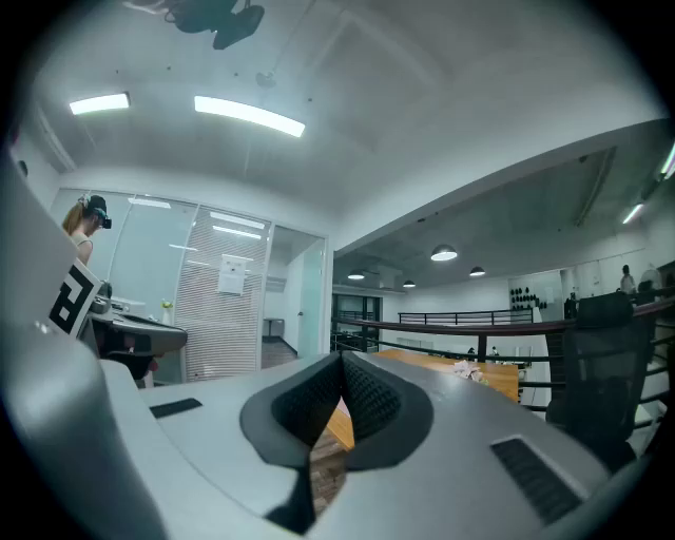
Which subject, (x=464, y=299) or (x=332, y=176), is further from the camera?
(x=464, y=299)

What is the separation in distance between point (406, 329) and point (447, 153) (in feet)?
6.45

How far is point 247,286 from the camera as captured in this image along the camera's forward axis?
2.09 m

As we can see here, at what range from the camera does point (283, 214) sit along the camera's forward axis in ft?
8.45

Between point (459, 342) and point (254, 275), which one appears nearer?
point (254, 275)

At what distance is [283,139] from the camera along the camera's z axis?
7.036ft

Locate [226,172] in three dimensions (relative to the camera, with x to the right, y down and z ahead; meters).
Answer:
(-1.938, -1.728, 2.135)

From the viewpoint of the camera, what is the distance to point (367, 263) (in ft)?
21.96

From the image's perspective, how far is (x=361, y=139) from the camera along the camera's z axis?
215.0 centimetres

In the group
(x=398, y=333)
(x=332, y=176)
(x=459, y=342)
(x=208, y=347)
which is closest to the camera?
(x=208, y=347)

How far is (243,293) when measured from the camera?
6.707 feet

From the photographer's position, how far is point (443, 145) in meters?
1.32

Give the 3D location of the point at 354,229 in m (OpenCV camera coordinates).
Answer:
(0.259, -0.721, 2.576)

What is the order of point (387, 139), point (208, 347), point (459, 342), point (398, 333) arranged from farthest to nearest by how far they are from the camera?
point (398, 333)
point (459, 342)
point (387, 139)
point (208, 347)

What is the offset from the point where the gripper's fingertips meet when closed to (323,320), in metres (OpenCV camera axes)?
(-0.260, 0.737, 2.498)

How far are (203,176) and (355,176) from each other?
2.72 metres

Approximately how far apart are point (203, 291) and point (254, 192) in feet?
5.82

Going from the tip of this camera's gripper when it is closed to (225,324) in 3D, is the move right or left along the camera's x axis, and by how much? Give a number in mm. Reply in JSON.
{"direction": "left", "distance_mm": 1541}

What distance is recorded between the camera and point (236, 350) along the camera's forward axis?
1851 millimetres

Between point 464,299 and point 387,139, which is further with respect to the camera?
point 464,299

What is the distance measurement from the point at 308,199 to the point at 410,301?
25.456 feet

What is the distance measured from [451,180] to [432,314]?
25.043ft

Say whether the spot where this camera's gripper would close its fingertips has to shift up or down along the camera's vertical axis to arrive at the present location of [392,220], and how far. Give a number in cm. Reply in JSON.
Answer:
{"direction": "up", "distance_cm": 70.2}

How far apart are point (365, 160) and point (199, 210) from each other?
2.87 m

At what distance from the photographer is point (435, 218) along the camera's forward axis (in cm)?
368.3

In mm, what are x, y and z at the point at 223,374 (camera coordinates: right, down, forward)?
(-1573, 1383, 1661)

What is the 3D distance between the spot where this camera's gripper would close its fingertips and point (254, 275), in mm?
2399
